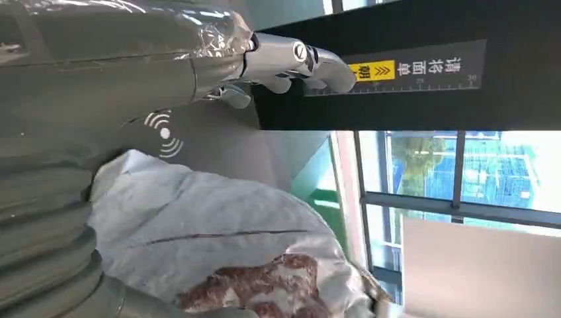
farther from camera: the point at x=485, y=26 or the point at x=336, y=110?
point at x=336, y=110
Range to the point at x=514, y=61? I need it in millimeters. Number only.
253
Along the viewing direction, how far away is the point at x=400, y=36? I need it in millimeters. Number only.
293
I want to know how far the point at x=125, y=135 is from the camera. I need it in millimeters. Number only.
268
